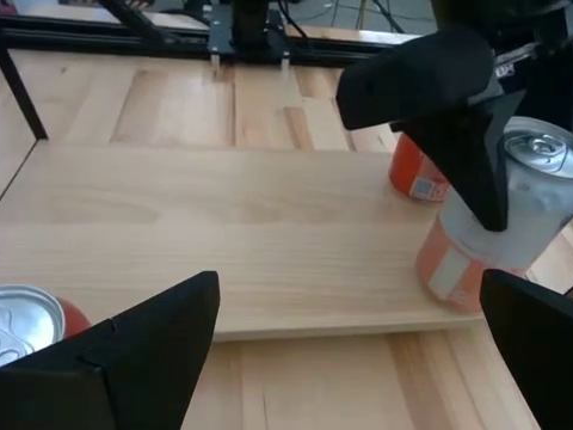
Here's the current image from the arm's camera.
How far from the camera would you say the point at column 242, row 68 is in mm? 610 mm
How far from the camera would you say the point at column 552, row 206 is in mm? 192 mm
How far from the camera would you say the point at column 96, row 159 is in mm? 356 mm
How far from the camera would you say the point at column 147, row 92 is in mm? 532 mm
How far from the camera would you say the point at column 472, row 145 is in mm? 179 mm
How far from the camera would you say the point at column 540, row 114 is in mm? 224 mm
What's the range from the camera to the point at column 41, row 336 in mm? 161 mm
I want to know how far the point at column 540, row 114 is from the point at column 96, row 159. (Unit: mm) 349 mm
